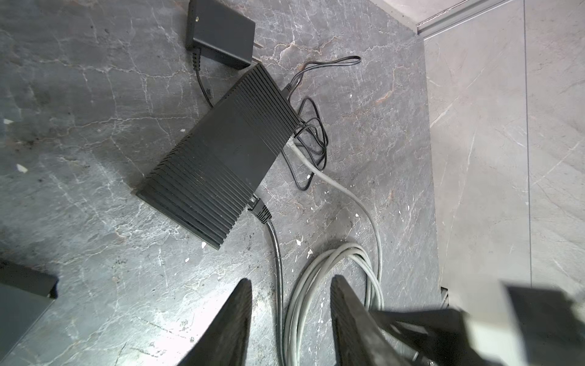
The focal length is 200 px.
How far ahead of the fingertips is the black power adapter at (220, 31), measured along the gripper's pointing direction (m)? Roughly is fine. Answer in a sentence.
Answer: The approach depth from the fingertips to the black power adapter at (220, 31) is about 0.13 m.
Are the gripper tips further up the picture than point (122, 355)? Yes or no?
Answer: Yes.
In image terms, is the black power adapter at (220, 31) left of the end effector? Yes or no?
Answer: Yes.
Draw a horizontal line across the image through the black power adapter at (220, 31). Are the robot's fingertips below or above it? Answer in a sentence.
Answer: In the image, the robot's fingertips are below the black power adapter at (220, 31).
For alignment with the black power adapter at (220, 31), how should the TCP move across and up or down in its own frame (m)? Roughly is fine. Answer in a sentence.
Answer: In the tool frame, pointing the fingers straight at the black power adapter at (220, 31) calls for a shift of 0.05 m to the left and 0.11 m up.
